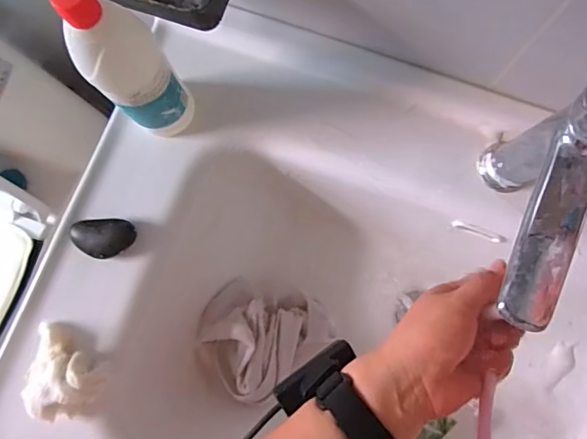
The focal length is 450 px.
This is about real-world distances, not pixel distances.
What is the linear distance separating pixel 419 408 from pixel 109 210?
1.160ft

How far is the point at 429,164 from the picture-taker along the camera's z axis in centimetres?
47.6

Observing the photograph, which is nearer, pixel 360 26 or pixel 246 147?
pixel 360 26

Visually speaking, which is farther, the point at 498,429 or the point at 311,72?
the point at 498,429

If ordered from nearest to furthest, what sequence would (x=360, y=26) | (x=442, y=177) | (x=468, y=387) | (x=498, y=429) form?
(x=468, y=387), (x=360, y=26), (x=442, y=177), (x=498, y=429)

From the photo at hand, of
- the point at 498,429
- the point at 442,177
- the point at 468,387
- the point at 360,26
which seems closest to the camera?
the point at 468,387

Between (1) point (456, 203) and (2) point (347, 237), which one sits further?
(2) point (347, 237)

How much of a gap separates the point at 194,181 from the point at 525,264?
326 mm

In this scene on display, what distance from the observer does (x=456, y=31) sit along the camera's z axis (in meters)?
0.41

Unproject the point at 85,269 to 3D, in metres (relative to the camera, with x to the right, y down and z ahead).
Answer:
(-0.209, 0.049, 0.465)

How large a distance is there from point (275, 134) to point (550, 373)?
448 mm

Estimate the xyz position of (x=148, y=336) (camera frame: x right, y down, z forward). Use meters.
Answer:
(-0.150, 0.121, 0.485)

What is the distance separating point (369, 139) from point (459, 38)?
0.13 meters

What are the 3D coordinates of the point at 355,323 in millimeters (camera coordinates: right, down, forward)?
(81, 132, 590)

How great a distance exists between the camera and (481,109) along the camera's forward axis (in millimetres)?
452

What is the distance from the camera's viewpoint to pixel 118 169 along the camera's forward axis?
47.7 cm

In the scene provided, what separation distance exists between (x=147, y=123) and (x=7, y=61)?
384 millimetres

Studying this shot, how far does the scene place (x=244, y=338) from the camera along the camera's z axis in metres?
0.51

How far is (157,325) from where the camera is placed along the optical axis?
493mm

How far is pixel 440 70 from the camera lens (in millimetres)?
444

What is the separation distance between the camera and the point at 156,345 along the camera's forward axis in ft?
1.63

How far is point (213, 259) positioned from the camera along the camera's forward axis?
534 mm

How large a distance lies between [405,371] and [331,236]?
0.28 meters
